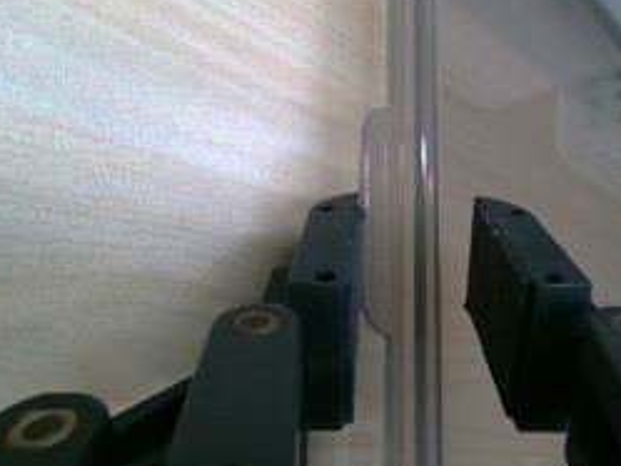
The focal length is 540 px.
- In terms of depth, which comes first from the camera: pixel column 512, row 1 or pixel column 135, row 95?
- The closer one is pixel column 135, row 95.
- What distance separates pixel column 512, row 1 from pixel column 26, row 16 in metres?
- 0.156 m or so.
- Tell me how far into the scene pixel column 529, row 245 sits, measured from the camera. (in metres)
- I'd estimate 0.085 m.
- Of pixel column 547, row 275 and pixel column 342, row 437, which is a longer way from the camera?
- The farther one is pixel column 342, row 437.
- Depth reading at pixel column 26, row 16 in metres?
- Looks like 0.086 m.
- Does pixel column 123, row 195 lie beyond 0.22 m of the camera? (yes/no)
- No
